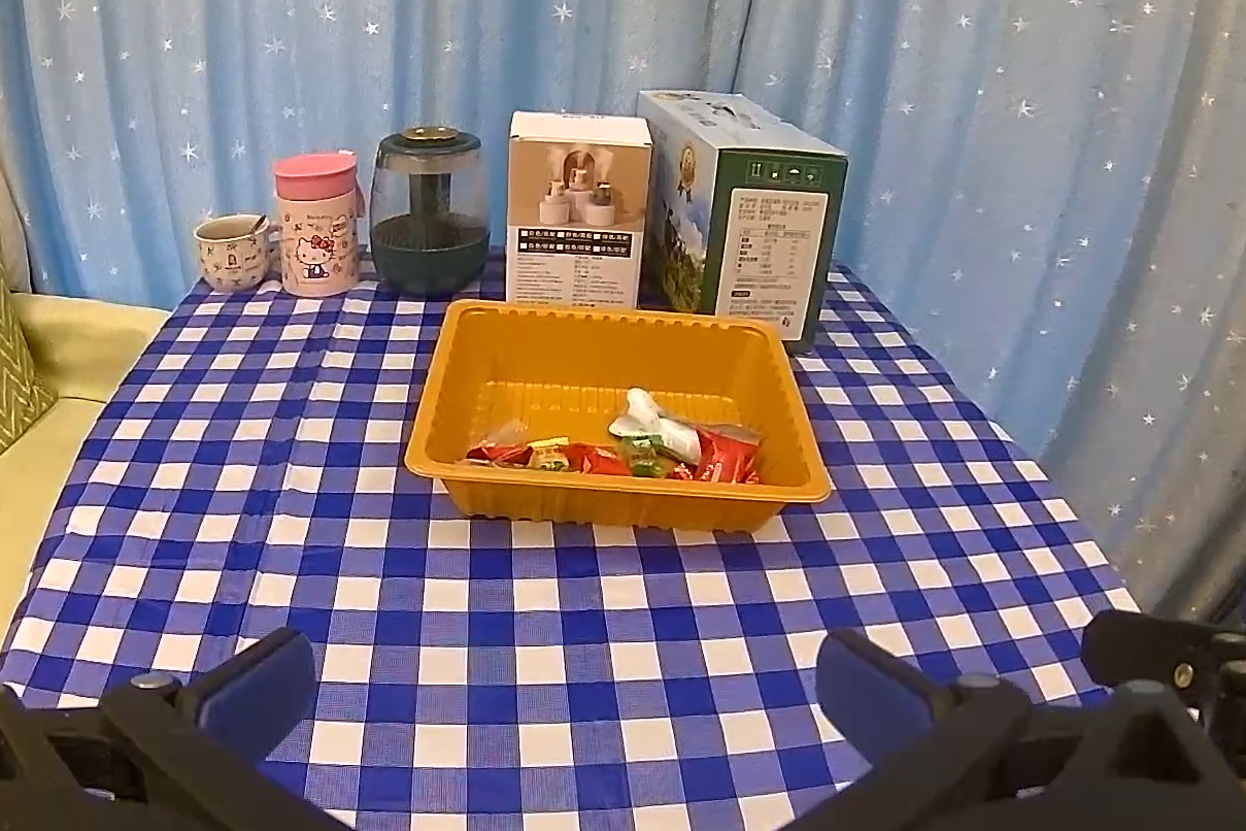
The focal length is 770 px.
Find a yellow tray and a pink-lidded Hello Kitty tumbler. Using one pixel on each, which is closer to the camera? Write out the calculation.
Yellow tray: pixel (562, 370), depth ≈ 63.6 cm
Pink-lidded Hello Kitty tumbler: pixel (321, 202), depth ≈ 72.0 cm
Comparison: 63.6 < 72.0
Answer: yellow tray
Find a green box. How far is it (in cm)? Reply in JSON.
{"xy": [744, 193], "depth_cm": 61.6}
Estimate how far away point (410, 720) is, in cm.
39.3
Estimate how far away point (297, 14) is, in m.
0.880
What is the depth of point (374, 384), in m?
0.640
